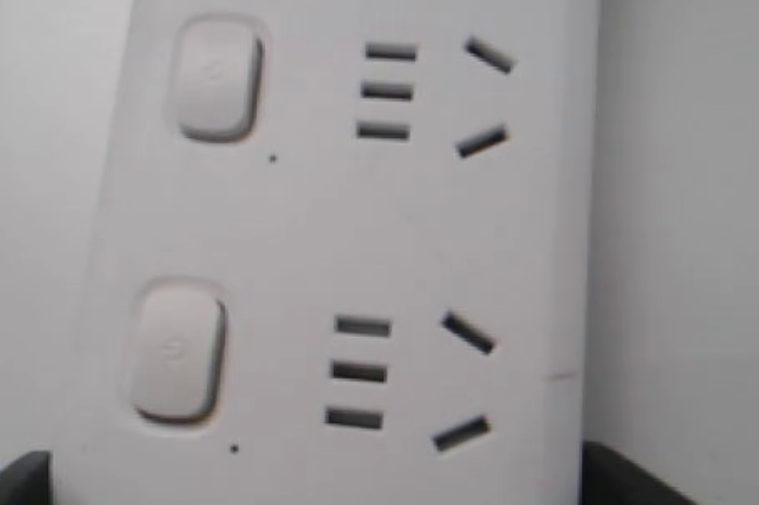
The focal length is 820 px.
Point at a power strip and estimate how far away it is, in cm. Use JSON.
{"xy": [324, 424], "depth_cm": 10.7}
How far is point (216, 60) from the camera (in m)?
0.12
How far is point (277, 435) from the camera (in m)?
0.11
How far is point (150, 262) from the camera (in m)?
0.12
